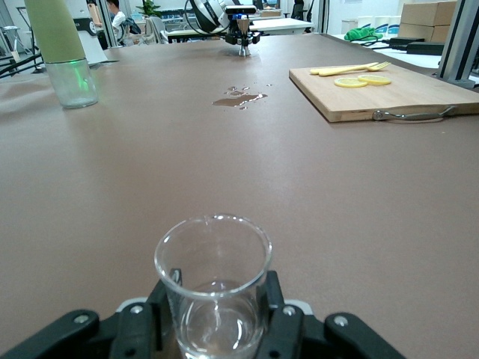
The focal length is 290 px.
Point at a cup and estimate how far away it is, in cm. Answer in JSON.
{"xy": [212, 258], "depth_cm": 17.2}
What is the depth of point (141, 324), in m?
0.107
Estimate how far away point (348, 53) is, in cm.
94.0
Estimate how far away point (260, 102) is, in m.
0.509
